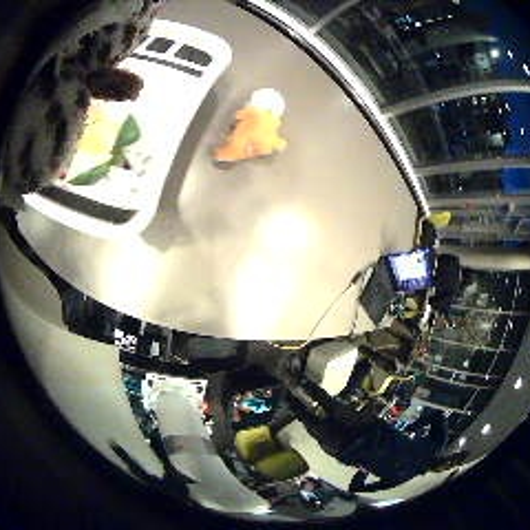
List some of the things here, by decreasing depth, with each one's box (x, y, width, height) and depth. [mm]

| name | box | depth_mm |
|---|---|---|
| computer monitor | [386, 247, 47, 45] | 714 |
| orange plush toy | [214, 88, 73, 73] | 284 |

